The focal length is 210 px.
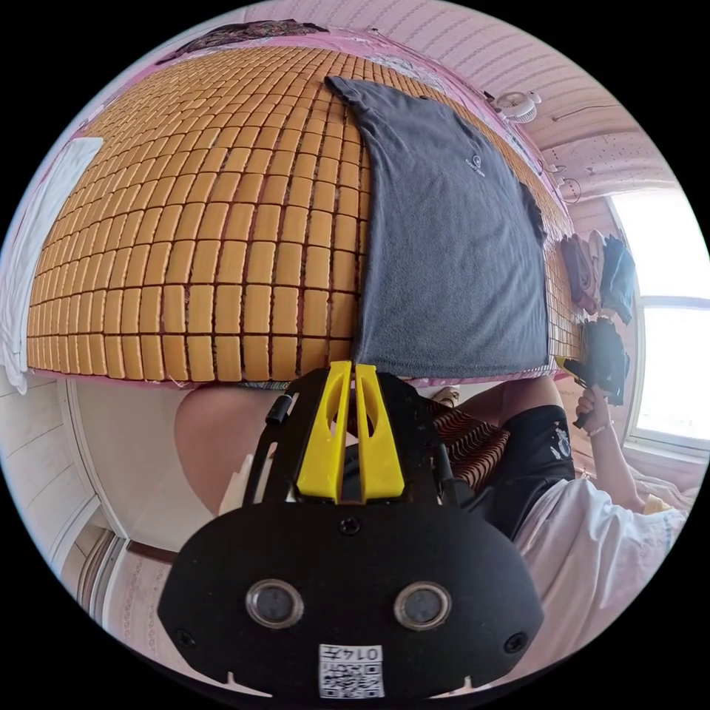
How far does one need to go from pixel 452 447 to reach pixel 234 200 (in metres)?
0.588

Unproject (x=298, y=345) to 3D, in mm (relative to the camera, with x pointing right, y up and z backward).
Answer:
(-58, 16, -198)

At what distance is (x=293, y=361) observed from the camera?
20.0cm

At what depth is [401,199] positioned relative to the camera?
0.744 ft

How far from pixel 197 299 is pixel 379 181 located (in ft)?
0.841

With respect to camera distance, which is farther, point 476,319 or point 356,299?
point 476,319

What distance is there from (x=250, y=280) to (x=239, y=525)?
19.2cm

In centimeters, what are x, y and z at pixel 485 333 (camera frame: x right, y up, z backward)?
(20.9, 4.6, -30.1)

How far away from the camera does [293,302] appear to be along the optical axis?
19.0cm

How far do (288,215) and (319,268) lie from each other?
0.070 m

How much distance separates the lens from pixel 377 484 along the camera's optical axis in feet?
0.200

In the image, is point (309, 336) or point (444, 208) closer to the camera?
point (309, 336)

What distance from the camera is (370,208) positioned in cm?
21.0

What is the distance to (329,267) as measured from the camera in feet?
0.654

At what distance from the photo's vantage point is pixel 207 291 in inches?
6.25

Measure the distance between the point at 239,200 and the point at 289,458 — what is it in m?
0.247

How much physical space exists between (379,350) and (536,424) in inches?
19.95

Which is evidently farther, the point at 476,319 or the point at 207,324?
the point at 476,319

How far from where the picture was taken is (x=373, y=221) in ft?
0.687

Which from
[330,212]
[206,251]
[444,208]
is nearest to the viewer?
[206,251]

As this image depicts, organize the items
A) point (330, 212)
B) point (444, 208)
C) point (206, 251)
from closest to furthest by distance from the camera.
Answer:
point (206, 251) < point (330, 212) < point (444, 208)

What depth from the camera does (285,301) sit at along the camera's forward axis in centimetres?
18.7

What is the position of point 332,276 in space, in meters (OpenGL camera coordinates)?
(-0.026, 0.088, -0.202)
